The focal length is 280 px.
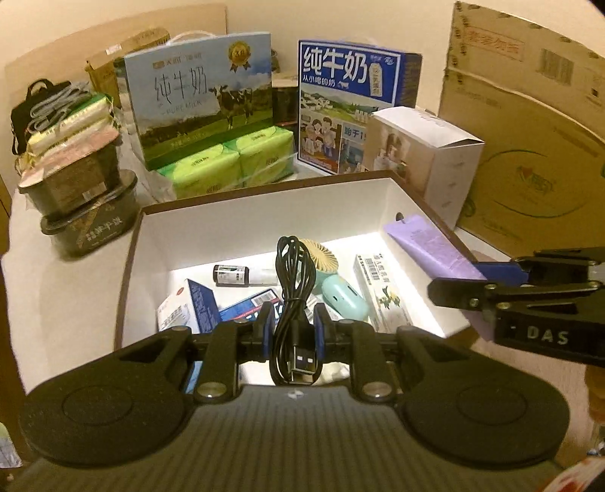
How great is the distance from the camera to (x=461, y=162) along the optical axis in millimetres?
334

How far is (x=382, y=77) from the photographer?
1.284ft

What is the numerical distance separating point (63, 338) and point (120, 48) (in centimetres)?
129.0

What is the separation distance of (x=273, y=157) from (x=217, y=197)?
0.739ft

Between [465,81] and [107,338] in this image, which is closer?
[107,338]

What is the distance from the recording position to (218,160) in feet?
1.46

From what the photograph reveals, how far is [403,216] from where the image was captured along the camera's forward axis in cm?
36.8

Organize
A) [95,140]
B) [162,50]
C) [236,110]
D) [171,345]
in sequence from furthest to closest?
[236,110], [95,140], [162,50], [171,345]

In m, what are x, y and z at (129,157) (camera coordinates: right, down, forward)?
(-0.325, -0.163, 0.471)

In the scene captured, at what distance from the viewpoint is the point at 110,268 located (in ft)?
1.26

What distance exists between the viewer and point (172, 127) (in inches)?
16.05

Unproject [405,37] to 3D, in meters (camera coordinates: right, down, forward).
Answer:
(0.400, -0.732, 0.768)

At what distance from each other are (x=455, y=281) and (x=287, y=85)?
53.7cm

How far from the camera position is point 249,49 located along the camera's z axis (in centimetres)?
41.6

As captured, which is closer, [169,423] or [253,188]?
[169,423]

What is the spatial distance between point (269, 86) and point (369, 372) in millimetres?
545

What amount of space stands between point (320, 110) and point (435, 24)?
65.2cm

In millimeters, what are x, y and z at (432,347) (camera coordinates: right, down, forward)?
(45, 36, 81)

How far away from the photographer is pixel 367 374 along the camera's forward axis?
68 millimetres

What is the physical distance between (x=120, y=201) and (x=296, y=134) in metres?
0.39

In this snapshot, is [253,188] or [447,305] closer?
[447,305]

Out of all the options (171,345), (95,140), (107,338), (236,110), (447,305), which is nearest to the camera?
(171,345)

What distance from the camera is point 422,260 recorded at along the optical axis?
0.553ft
